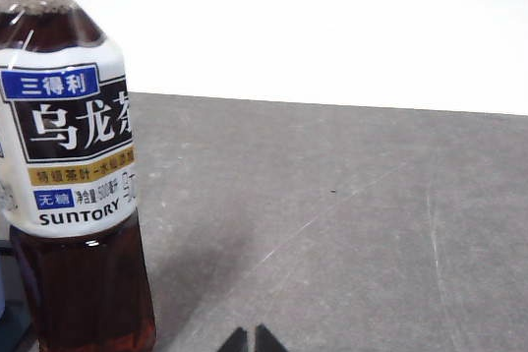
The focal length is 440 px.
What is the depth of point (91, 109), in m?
0.168
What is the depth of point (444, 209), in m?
0.428
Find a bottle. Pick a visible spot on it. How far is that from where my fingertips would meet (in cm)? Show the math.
Where the fingertips would meet: at (252, 341), depth ≈ 12.3 cm
Bottle: at (42, 73), depth ≈ 15.5 cm
Forward = object depth - fingertip depth = 15.5 - 12.3 = 3.2 cm
Right of the fingertips ≈ -7.2 cm
Down from the fingertips ≈ -8.6 cm
Total distance = √(forward² + right² + down²) = √(3.2² + (-7.2)² + (-8.6)²) = 11.7 cm
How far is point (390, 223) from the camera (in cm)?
40.3
